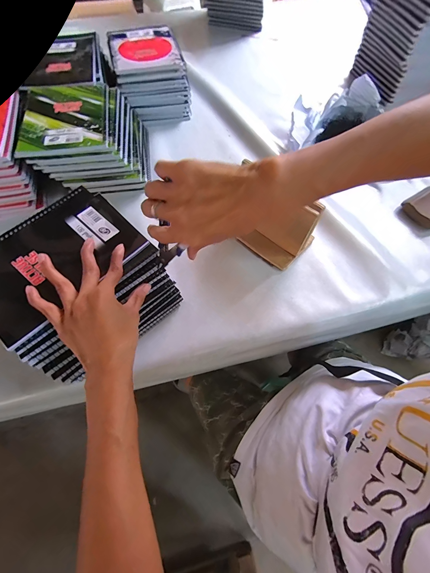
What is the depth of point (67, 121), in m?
0.461
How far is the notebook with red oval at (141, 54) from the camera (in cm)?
58.8
